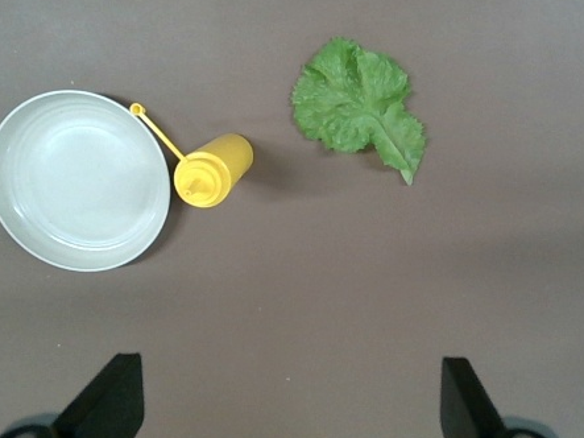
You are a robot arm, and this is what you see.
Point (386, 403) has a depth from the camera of 62.2 centimeters.
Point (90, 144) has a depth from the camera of 56.4 centimeters.
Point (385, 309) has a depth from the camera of 59.1 centimeters.
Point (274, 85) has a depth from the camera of 53.6 centimeters.
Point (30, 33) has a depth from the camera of 54.3 centimeters.
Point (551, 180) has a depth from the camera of 53.5 centimeters.
